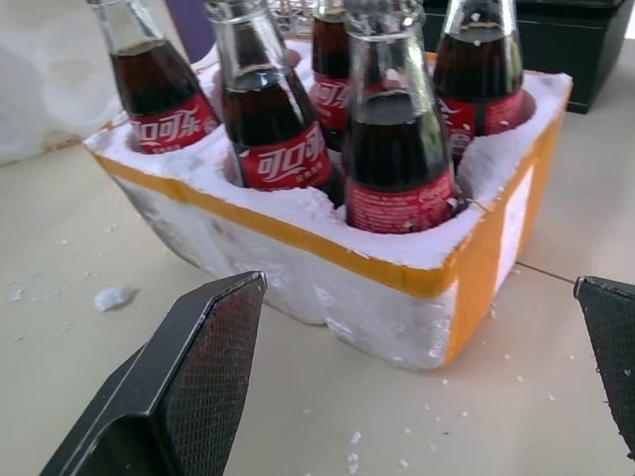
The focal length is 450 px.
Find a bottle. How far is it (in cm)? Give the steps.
Location: (172, 115)
Edges: (115, 77), (181, 55)
Size in the image = sqrt((181 - 115)**2 + (77 - 55)**2) = 70 px
Actual size ~ 3.8 cm
Depth = focal length * actual size / size in the image = 450 * 3.8 / 70 = 24.4 cm
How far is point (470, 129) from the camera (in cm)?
22.8
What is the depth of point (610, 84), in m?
0.454
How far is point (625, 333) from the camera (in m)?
0.082
